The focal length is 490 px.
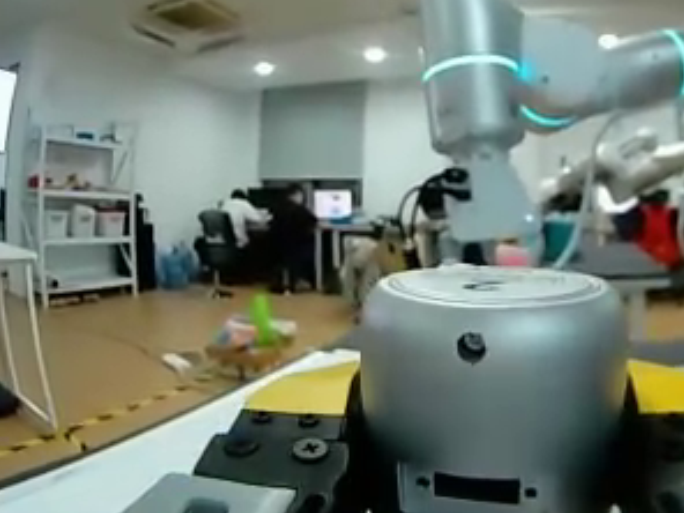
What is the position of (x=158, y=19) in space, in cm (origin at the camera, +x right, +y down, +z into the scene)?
(-186.3, -201.2, 399.0)

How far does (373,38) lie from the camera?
4243mm

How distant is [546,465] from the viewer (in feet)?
0.231

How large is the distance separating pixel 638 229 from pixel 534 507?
448.1 cm

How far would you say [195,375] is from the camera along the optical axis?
272.0 centimetres

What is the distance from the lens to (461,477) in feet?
0.244

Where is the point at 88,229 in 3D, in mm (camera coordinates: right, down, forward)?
(-2482, -116, 4298)

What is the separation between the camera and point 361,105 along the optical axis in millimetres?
5044

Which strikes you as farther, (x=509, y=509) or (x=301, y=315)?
(x=301, y=315)

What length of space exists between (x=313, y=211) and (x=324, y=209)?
12.5cm

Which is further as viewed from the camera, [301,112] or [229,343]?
[301,112]

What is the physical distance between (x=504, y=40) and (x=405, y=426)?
460mm

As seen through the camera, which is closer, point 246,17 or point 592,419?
point 592,419

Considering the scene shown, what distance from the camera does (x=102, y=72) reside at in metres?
4.429

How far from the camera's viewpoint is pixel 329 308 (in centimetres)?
446.3

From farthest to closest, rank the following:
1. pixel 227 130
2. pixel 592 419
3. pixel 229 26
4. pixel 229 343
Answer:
pixel 227 130, pixel 229 26, pixel 229 343, pixel 592 419

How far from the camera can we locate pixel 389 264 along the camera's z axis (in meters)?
3.697

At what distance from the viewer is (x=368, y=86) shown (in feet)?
16.410

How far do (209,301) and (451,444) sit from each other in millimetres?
4774

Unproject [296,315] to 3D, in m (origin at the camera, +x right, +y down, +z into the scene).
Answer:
(-0.403, 0.510, 4.236)

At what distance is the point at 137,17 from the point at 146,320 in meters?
2.615

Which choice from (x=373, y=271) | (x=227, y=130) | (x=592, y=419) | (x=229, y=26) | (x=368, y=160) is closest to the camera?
(x=592, y=419)
